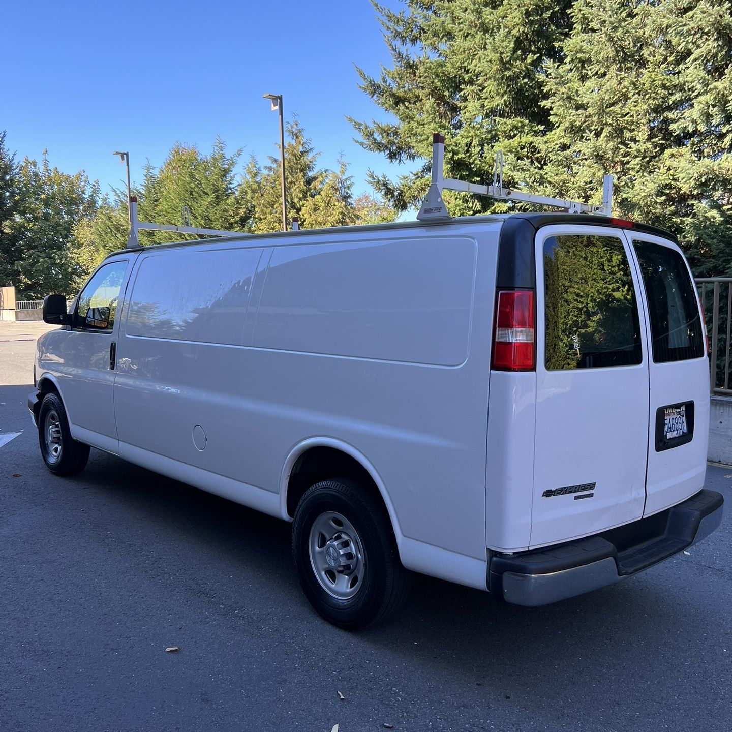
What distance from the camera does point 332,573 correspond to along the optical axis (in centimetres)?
369

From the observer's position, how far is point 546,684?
307cm

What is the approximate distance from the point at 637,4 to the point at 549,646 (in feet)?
48.4

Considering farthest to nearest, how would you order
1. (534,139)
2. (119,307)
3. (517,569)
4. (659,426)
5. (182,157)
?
1. (182,157)
2. (534,139)
3. (119,307)
4. (659,426)
5. (517,569)

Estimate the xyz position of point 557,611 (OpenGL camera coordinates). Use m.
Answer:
(1.09, -1.40, -3.85)

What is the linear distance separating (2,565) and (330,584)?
7.48ft

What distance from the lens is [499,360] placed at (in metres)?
2.79

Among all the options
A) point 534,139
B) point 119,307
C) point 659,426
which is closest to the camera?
point 659,426

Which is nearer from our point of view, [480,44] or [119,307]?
[119,307]

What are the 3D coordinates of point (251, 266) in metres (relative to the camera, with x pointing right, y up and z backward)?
(-0.71, 0.61, -4.17)

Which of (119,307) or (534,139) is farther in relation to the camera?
(534,139)

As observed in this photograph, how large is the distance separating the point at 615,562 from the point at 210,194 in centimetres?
3331

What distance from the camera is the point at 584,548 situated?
9.68 feet

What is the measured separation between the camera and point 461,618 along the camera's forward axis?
373cm

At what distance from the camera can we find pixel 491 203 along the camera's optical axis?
58.6ft

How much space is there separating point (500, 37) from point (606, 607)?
1547 centimetres

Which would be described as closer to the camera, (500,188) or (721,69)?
(500,188)

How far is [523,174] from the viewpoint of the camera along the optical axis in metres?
15.6

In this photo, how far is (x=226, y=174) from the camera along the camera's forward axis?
112 ft

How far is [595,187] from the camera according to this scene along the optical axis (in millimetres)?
14234

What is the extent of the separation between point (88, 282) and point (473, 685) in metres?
4.77

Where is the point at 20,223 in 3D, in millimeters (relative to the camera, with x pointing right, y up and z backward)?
(-21032, 8669, -40969)

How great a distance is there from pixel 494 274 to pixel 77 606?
2.94 m
